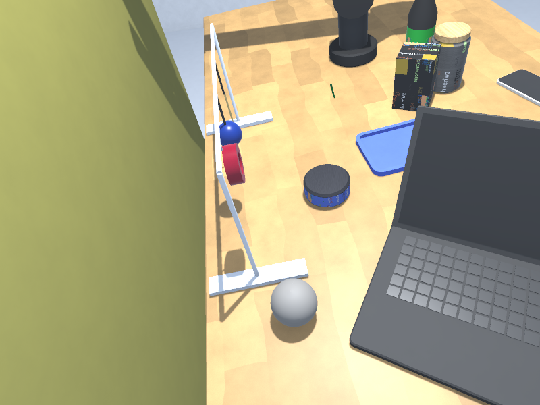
[INFO] further back: the surface at (511, 360) or the ball at (230, 133): The ball at (230, 133)
[INFO] the box at (415, 75) observed depth: 758 mm
[INFO] range delta the surface at (371, 17) minus the surface at (408, 385): 686 mm
[INFO] the surface at (394, 168) camera range: 700 mm
[INFO] distance between the ball at (230, 133) and the surface at (270, 268): 224 mm
